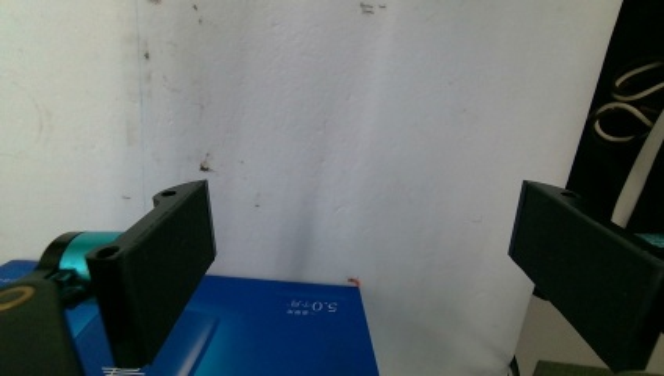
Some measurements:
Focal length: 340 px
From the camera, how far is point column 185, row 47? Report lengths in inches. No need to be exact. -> Approximately 8 inches.
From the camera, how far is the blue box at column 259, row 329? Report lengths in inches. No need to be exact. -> Approximately 8 inches.
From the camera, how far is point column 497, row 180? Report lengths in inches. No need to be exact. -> Approximately 10 inches.
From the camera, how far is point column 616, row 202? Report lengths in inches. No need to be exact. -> Approximately 14 inches.
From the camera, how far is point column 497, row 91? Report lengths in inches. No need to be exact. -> Approximately 9 inches.
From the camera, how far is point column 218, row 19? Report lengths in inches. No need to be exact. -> Approximately 8 inches.
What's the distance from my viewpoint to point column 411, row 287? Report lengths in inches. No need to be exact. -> Approximately 10 inches.
